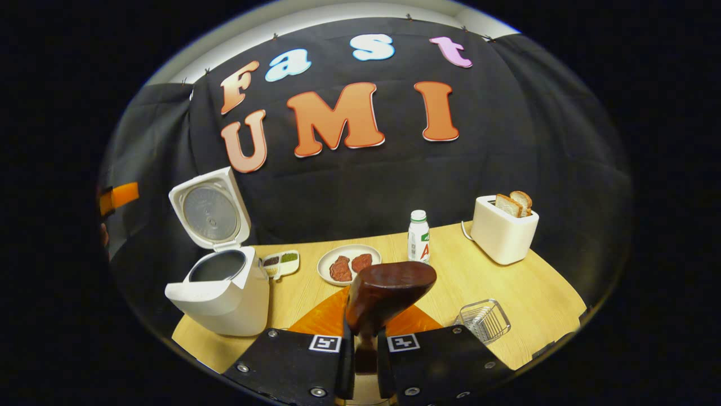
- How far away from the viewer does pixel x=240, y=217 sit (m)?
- 0.408 m
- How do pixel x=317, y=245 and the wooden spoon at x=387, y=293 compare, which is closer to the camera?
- the wooden spoon at x=387, y=293
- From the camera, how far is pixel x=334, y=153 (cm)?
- 67.8 cm
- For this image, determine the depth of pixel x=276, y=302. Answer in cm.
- 40.6 cm
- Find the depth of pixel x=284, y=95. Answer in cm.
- 57.7 cm
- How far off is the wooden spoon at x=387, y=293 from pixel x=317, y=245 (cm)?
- 70.4 cm
